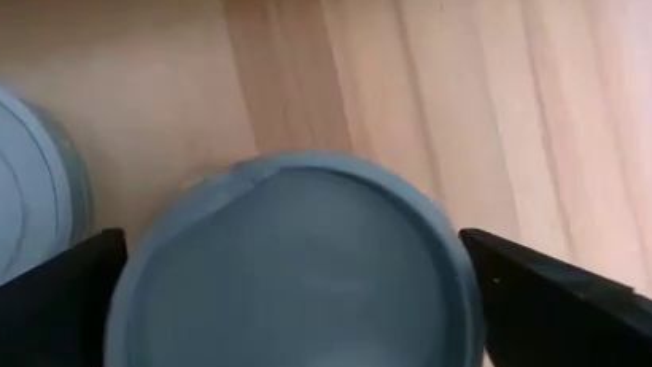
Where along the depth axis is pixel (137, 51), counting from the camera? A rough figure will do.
Approximately 5 inches
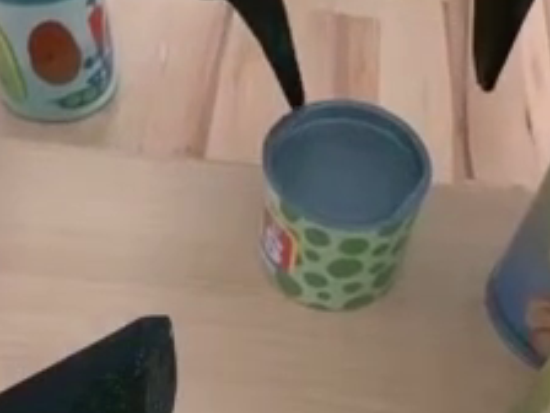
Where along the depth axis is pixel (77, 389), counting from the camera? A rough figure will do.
Approximately 3 inches
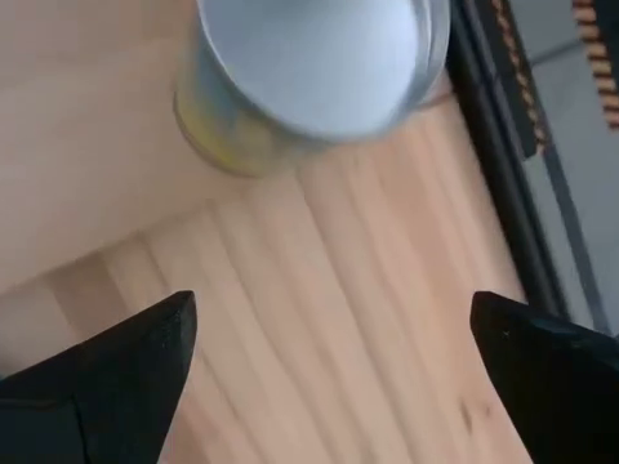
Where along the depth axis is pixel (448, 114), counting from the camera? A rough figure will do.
Approximately 11 inches
